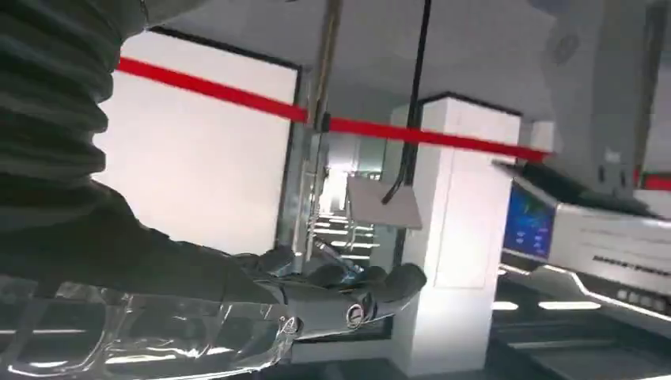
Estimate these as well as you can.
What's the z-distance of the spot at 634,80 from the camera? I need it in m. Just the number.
1.083
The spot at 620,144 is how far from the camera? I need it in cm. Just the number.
106.3
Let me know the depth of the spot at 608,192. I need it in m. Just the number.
1.047
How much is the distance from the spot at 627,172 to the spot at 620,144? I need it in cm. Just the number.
9.3
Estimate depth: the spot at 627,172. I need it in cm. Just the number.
106.9
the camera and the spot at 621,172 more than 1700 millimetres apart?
No.
